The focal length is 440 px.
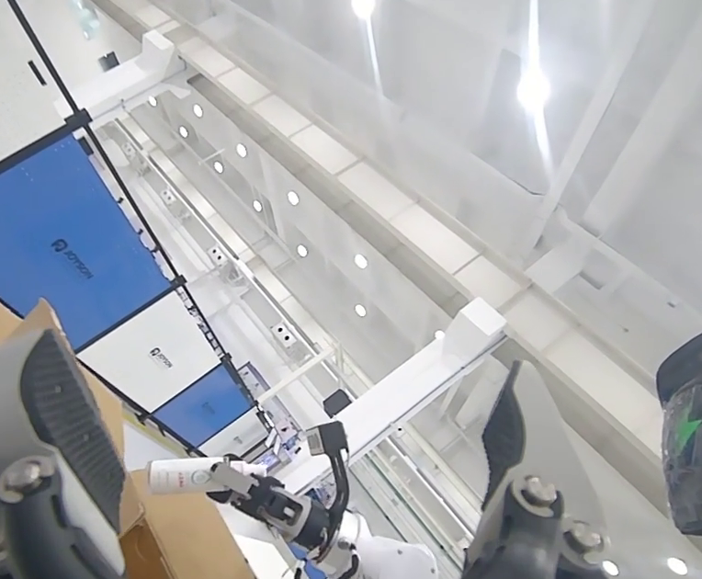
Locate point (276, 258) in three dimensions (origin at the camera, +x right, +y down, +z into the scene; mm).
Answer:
(-1399, -582, 8321)

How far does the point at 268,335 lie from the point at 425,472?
11.713 feet

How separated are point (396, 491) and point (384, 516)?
45.7 centimetres

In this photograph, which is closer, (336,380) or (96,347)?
(96,347)

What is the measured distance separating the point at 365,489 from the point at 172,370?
4.683 meters

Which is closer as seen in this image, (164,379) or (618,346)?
(164,379)

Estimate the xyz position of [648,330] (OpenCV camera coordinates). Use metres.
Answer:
(3.551, 0.506, 5.639)

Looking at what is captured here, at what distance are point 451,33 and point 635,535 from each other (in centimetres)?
672.0

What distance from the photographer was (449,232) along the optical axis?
6.456m

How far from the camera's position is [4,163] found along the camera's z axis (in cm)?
201.3

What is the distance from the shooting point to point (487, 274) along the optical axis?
20.394 feet

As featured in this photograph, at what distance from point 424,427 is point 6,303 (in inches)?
261.76

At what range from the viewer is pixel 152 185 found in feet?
26.097

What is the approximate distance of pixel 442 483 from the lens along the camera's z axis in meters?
7.253

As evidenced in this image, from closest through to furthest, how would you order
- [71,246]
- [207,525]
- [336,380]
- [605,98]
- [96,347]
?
[207,525]
[71,246]
[96,347]
[605,98]
[336,380]

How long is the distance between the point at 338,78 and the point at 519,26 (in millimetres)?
2589

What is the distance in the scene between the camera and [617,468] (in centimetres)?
611.4

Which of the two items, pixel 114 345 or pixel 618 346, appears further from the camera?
pixel 618 346

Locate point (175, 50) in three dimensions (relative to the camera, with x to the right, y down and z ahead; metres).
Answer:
(-3.036, -4.178, 7.660)

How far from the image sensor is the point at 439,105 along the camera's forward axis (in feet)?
19.303

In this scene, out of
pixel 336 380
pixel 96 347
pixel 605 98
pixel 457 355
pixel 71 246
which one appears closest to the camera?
pixel 71 246

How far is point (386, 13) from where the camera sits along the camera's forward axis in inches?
222.12

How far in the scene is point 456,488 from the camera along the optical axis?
281.17 inches
